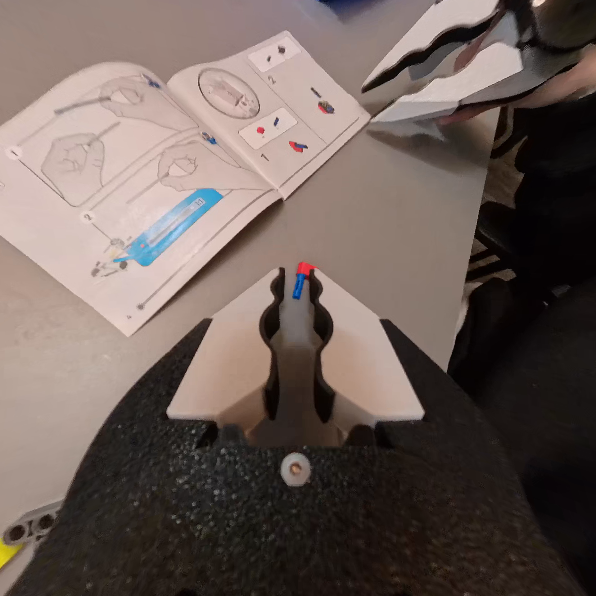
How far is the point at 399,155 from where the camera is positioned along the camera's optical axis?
0.237 m

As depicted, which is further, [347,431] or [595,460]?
[595,460]

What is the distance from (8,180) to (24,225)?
0.020m

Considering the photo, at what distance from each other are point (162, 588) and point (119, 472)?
0.080 feet

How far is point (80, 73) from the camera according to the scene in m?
0.122

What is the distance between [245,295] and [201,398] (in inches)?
2.08

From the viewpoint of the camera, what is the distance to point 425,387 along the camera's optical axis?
0.233ft

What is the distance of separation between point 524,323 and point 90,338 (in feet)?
1.160

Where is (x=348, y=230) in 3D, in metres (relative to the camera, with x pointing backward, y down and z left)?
(-0.192, -0.052, -0.039)

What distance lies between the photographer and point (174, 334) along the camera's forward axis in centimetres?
13.2

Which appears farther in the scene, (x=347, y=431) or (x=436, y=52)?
(x=436, y=52)

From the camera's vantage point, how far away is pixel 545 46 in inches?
6.65

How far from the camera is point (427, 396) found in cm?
6.8

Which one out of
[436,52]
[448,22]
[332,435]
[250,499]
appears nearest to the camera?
[250,499]

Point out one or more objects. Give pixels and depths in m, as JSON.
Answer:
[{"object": "booklet", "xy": [145, 161], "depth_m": 0.127}, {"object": "grey beam", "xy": [29, 526], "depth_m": 0.092}, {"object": "blue pin", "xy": [297, 285], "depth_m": 0.159}]

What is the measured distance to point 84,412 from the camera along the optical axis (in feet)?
0.365

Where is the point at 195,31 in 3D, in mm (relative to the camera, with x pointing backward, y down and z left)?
(-183, -195, 75)

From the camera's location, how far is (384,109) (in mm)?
208
